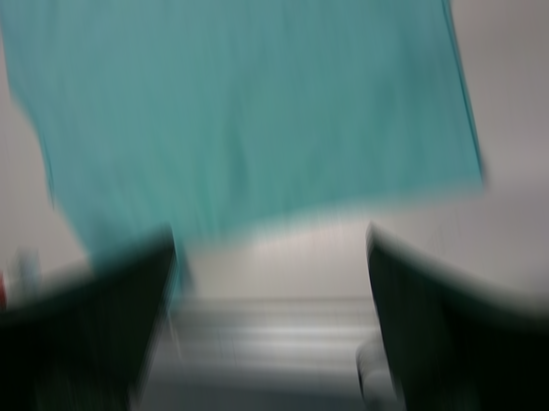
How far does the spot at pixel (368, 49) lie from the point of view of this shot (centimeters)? 30.1 cm
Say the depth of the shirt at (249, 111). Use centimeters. 36.5 cm
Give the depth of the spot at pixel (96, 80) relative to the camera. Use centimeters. 45.1 cm
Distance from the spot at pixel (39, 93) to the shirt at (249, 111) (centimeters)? 36.7 cm
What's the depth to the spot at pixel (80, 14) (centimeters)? 43.7 cm
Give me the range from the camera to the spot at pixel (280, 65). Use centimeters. 33.9 cm
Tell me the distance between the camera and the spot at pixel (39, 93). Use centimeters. 50.6 cm
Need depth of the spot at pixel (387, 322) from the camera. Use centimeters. 12.2 cm
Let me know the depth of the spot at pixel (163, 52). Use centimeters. 39.5 cm
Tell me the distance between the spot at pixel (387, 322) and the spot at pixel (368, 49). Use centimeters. 25.9 cm
